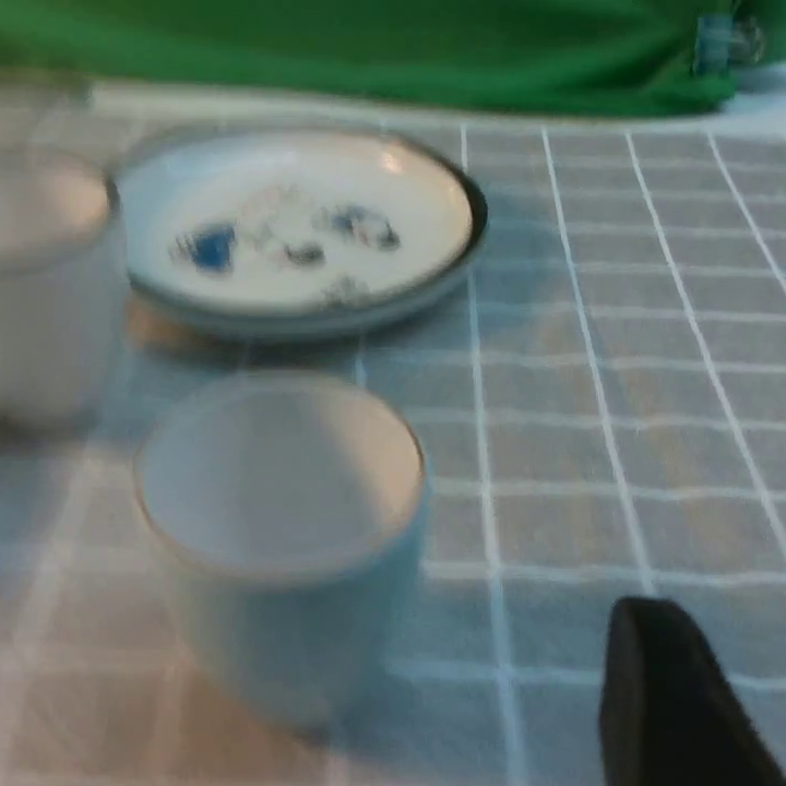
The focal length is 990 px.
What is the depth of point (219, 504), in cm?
28.4
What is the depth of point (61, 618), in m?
0.31
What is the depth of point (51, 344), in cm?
34.4
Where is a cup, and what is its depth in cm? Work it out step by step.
Pixel: (280, 467)
Opposite edges: (252, 707), (297, 372)
Size in pixels = sqrt((297 - 252)^2 + (707 - 372)^2) = 338 px
Physical size: about 9.3 cm
Distance = focal length * physical size / size in pixels = 990 * 9.3 / 338 = 27.2 cm
